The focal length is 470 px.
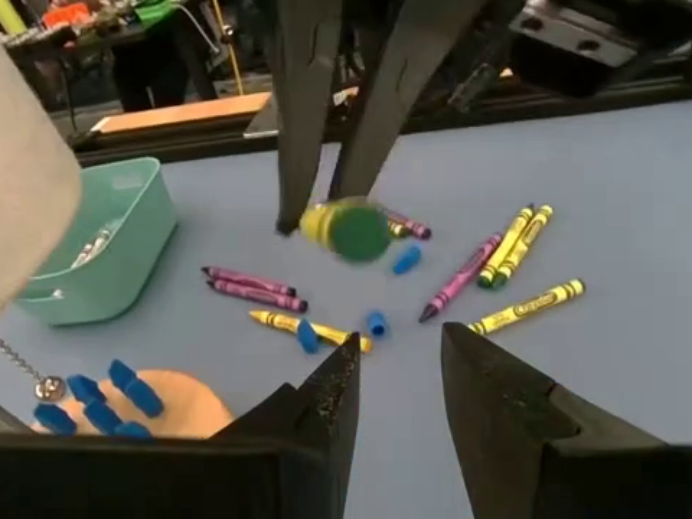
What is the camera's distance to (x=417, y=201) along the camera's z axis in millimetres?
389

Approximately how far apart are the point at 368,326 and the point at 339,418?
8.97 inches

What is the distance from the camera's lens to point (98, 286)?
0.328 meters

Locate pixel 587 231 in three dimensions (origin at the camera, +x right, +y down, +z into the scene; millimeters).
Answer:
(167, -19, 322)

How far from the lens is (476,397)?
8.0cm

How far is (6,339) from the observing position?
364mm

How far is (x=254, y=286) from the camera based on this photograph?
343 mm

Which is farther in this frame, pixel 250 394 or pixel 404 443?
pixel 250 394

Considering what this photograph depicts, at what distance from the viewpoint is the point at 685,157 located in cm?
35.9

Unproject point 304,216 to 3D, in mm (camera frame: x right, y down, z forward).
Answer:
(-10, -10, 112)

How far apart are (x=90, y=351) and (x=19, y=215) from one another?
0.263 metres

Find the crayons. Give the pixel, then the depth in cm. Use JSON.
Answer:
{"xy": [500, 274], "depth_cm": 30.0}

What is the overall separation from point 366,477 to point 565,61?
0.656ft

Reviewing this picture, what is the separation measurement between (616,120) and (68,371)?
0.491m

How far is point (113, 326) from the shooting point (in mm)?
350

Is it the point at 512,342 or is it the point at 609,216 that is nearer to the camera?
the point at 512,342

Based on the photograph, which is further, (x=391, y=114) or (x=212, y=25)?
(x=212, y=25)

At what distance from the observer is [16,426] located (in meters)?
0.178
